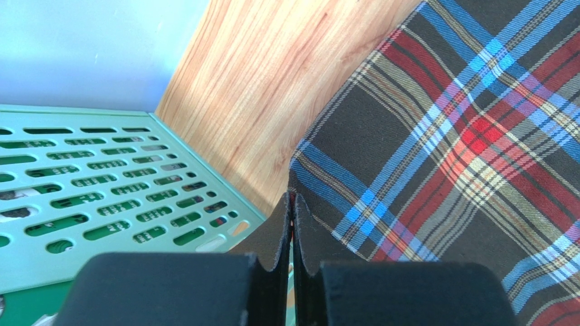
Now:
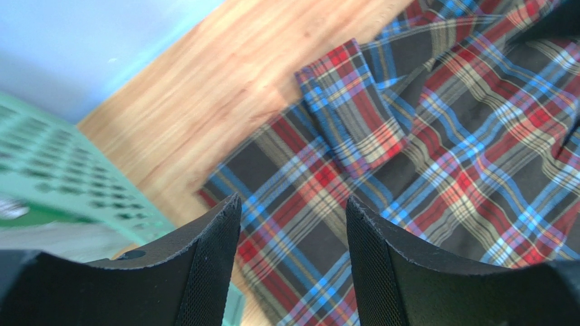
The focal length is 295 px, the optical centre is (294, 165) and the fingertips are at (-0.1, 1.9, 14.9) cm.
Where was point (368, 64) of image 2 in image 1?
out of view
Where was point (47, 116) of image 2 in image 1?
[115, 115]
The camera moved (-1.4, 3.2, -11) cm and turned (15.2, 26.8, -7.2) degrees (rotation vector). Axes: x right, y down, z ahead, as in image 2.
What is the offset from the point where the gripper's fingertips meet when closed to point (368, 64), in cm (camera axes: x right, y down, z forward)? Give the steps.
In image 1: out of view, so can't triangulate
Depth by eye ≈ 32.6 cm
Right of the camera = (x - centre x) · depth / focal length = (368 - 294) · 32.6 / 295 = 8.2 cm
Down from the camera = (y - centre y) · depth / focal length = (64 - 165) · 32.6 / 295 = -11.2 cm
From the fingertips = (right, down, depth) - fingertips = (8.2, -11.2, 32.6) - (-0.1, 1.9, 14.9) = (8.3, -13.1, 17.7) cm
Is that point where the fingertips would close? no
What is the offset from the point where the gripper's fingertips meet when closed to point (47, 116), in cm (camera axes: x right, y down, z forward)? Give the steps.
In image 1: (115, 115)
Lens distortion: small
With the camera's turn undone = (115, 115) rotated by (-15.2, -26.8, 7.2) degrees = (-157, 143)
Shift in x = -157 - 47 = -204 px
Pixels from centre = -157 - 294 = -451 px
Depth = (focal length · move right - pixels from centre · move ahead) / shift = (295 · (-1.4) - (-451) · (-11)) / (-204) = (-413 - 4961) / (-204) = -5374 / (-204) = 26.3 cm
Right of the camera ≈ -22.3 cm
Down from the camera ≈ -4.5 cm
From the fingertips = (right, down, depth) - fingertips = (-22.3, -4.5, 26.3) - (-0.1, 1.9, 14.9) = (-22.2, -6.4, 11.4) cm
Is that point where the fingertips would close? no
